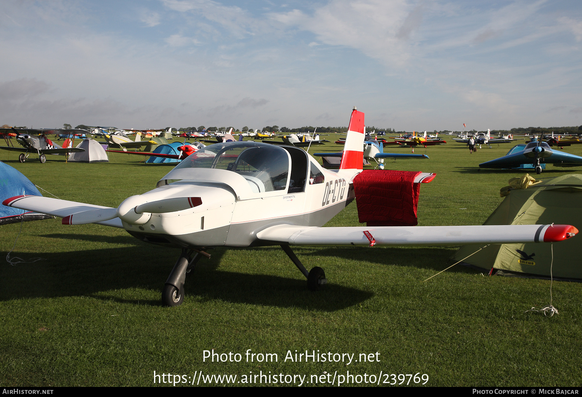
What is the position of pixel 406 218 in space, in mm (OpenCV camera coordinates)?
(1968, 349, 6355)

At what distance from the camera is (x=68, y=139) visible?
1325 inches

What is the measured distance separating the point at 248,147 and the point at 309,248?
114 inches

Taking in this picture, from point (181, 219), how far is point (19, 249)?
16.8 ft

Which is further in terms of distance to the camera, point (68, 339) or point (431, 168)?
point (431, 168)

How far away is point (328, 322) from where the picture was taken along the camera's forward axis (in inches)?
164

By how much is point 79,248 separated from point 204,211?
4641mm

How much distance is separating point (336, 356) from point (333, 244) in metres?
1.28

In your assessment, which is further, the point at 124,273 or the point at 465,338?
the point at 124,273

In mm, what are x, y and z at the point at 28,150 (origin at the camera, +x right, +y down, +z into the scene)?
(-20458, -3735, 28953)

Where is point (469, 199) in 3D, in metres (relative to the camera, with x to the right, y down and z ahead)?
(6.03, 0.02, 12.57)

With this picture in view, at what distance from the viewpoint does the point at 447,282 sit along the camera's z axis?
5.35 meters

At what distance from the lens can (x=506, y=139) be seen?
69062 mm

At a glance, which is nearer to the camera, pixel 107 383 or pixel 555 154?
pixel 107 383

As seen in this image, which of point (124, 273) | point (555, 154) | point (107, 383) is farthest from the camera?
point (555, 154)

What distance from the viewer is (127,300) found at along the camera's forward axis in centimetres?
471

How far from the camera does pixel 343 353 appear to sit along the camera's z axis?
11.6 ft

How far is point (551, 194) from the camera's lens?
5.73 m

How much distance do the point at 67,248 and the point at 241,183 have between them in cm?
478

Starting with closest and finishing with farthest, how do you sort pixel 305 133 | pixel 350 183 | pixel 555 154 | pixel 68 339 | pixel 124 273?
1. pixel 68 339
2. pixel 124 273
3. pixel 350 183
4. pixel 555 154
5. pixel 305 133

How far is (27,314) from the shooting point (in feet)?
14.0

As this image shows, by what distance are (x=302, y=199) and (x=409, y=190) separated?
1.98 m

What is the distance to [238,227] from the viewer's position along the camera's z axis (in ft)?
14.9
